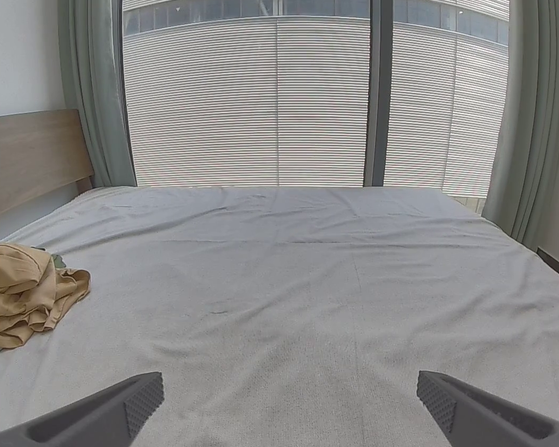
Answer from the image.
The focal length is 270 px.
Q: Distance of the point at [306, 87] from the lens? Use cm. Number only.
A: 138.2
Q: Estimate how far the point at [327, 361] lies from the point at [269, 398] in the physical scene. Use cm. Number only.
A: 10.4
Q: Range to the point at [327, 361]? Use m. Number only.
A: 0.379
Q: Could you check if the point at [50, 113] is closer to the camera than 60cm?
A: no
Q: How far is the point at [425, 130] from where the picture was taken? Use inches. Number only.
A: 51.7
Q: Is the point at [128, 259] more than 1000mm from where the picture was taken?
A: no
